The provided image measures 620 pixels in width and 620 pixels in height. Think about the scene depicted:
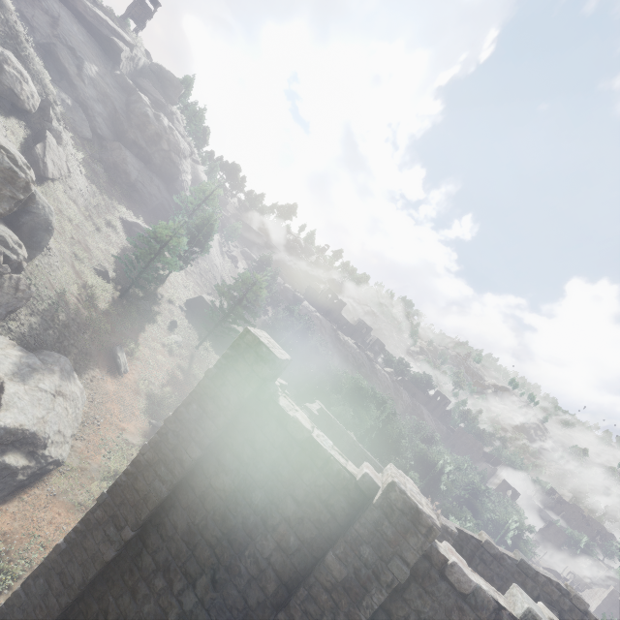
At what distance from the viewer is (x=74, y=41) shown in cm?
4344

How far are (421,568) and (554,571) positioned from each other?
8399 cm

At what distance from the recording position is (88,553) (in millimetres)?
7906

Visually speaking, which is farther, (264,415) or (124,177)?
(124,177)

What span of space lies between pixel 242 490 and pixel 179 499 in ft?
5.86

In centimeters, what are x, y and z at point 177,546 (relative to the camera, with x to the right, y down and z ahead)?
(-334, 599, 784)

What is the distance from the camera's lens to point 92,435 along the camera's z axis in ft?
58.1

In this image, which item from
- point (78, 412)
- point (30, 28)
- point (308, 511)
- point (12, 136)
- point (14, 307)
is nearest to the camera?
point (308, 511)

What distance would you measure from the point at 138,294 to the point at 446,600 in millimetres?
33829

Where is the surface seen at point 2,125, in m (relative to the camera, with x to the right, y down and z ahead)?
(-23.05, -13.83, 23.23)

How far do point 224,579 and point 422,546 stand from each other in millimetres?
4786

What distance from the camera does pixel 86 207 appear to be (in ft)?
106

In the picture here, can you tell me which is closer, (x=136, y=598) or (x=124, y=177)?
(x=136, y=598)

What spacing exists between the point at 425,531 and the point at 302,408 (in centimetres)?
2627

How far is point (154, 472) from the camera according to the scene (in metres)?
7.95

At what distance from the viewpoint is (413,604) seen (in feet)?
21.3

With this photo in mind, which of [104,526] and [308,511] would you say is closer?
[308,511]

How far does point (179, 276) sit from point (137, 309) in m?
16.9

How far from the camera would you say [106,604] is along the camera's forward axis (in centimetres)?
795

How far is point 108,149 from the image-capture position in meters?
44.9

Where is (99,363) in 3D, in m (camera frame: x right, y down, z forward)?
(-14.77, 3.77, 21.73)

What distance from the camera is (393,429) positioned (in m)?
49.6

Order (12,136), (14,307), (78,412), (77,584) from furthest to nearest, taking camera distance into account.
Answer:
1. (12,136)
2. (78,412)
3. (14,307)
4. (77,584)
